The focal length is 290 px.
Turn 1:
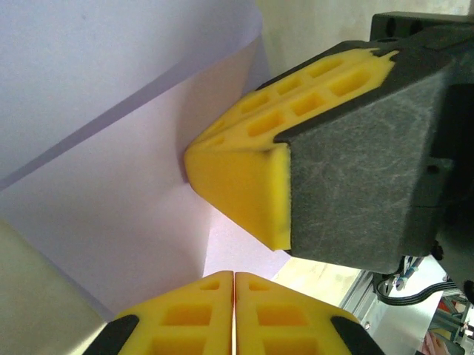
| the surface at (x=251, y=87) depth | 112 mm |
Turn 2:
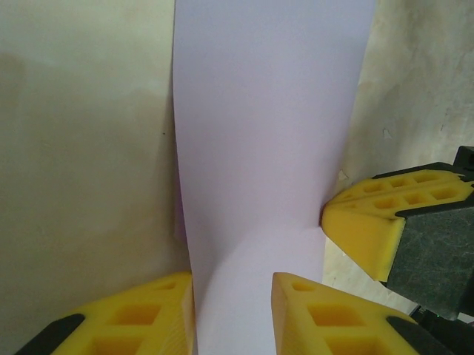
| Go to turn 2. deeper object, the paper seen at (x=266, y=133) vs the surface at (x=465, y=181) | the surface at (x=465, y=181) |
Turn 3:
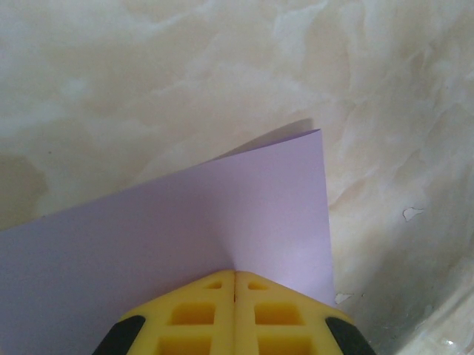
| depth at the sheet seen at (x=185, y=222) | 82 mm |
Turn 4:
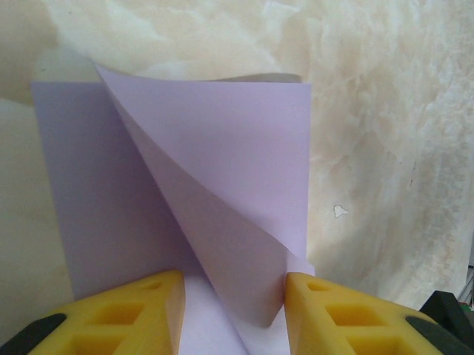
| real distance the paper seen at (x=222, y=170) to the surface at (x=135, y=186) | 30 mm |
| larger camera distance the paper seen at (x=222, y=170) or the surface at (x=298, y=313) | the paper seen at (x=222, y=170) |
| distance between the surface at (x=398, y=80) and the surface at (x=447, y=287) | 338 mm |
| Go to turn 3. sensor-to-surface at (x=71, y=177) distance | 66 mm |
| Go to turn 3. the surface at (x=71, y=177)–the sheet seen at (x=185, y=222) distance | 31 mm |
